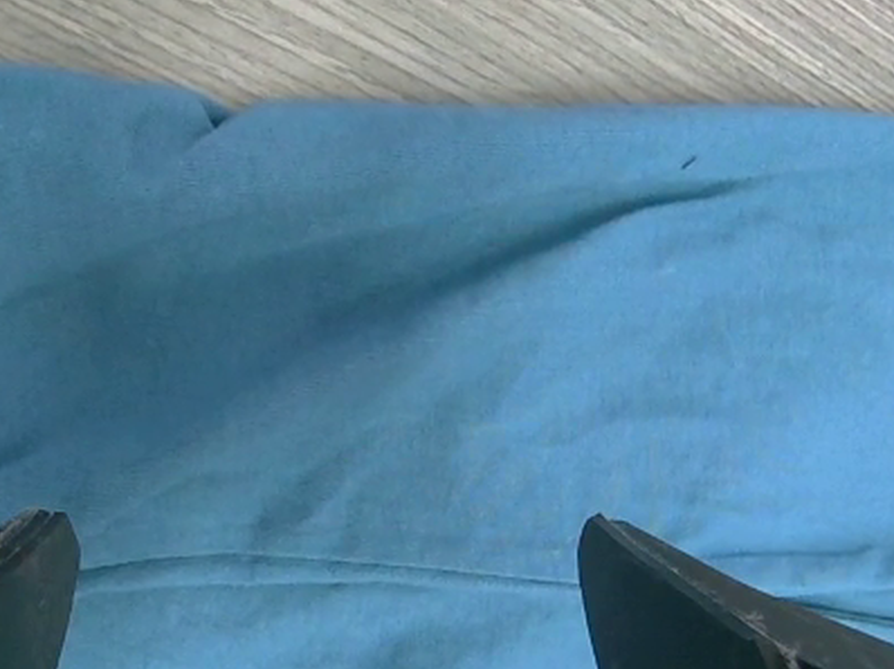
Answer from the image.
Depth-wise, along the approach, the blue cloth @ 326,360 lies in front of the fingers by 5.3 centimeters.
